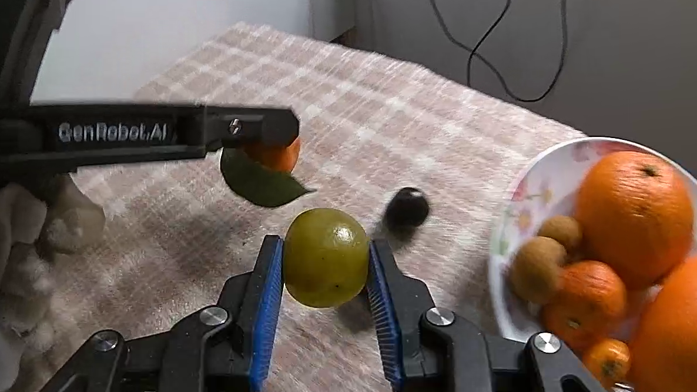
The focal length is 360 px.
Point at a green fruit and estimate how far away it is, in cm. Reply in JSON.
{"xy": [324, 245], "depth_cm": 11.2}
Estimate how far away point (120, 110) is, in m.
0.091
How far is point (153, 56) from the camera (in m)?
0.390
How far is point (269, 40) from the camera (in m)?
0.381
